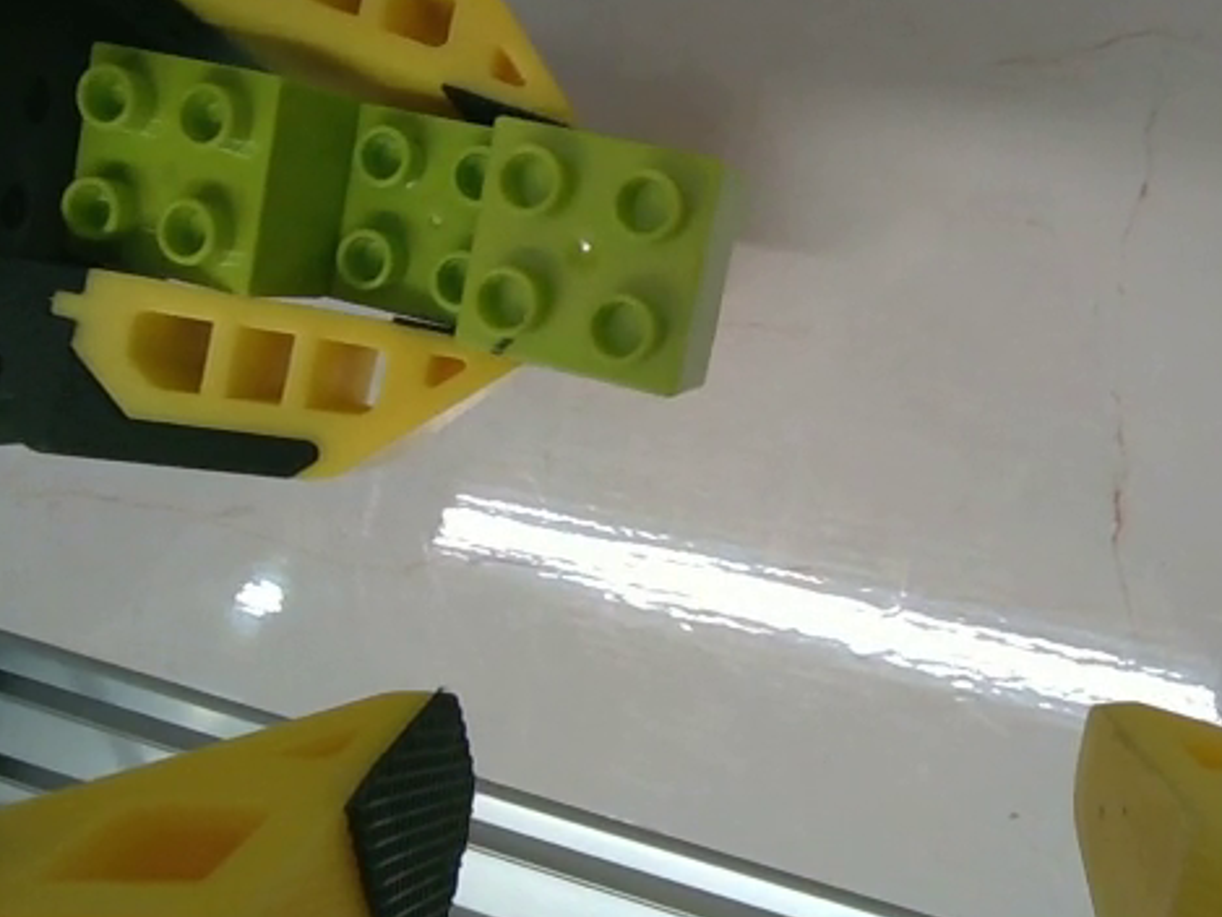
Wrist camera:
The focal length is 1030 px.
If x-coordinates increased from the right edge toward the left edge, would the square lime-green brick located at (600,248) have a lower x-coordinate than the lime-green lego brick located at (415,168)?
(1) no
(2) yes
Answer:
2
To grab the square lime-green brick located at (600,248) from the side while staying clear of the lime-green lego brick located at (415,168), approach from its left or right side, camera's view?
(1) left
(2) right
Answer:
2
